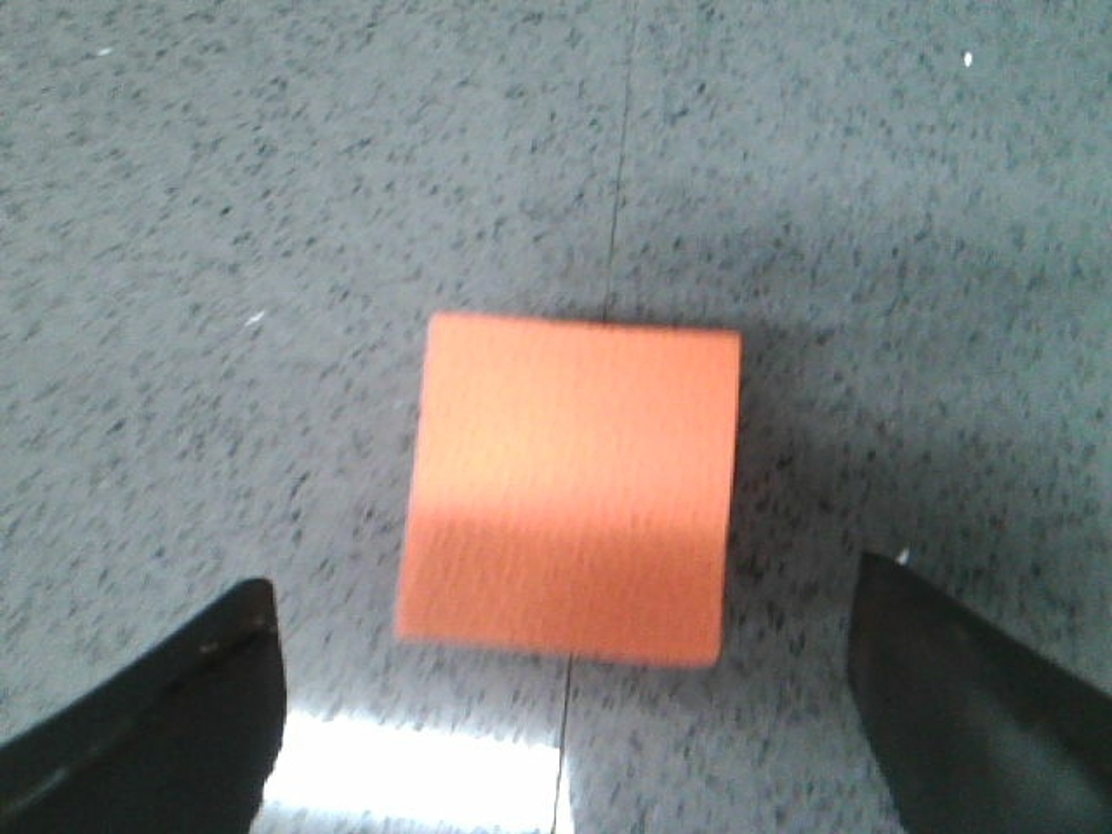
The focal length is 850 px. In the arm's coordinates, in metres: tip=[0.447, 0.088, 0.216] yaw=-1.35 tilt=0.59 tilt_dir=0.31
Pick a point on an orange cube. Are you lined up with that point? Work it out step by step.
Orange cube: at (574, 469)
Going straight down, the gripper lands at: (585, 622)
Offset right in the picture ≈ -0.001 m
Offset up in the picture ≈ 0.027 m
Picture right, in the arm's axes = (cos(yaw), sin(yaw)) = (cos(-1.35), sin(-1.35)) = (0.219, -0.976)
Picture up, in the arm's axes = (-sin(yaw), cos(yaw)) = (0.976, 0.219)
Move = offset right × picture right + offset up × picture up = -0.001 × (0.219, -0.976) + 0.027 × (0.976, 0.219) = (0.026, 0.007) m
New position = tip + move = (0.447, 0.088) + (0.026, 0.007) = (0.473, 0.095) m
Length of the move = √(0.026² + 0.007²) = 0.027 m
Lined up (within 0.02 m)? 0.027 ≥ 0.02, so no
